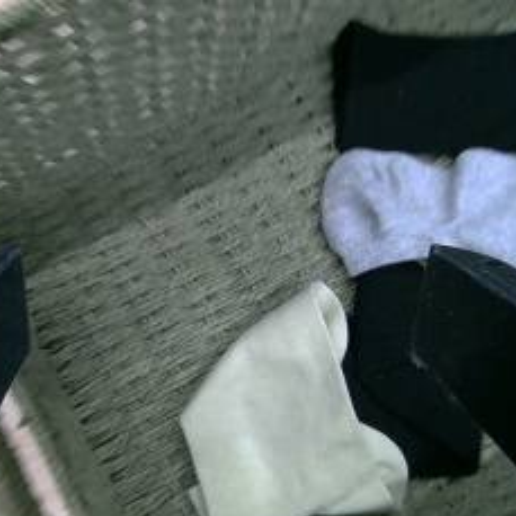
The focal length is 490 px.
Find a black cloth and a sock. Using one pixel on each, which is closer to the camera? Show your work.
Black cloth: at (436, 95), depth ≈ 26.8 cm
Sock: at (291, 463), depth ≈ 21.9 cm
Depths: 21.9 < 26.8
Closer to the camera: sock
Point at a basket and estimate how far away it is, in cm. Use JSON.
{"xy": [102, 131], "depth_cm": 23.6}
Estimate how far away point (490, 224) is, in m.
0.234
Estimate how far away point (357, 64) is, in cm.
26.4
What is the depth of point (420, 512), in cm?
22.7
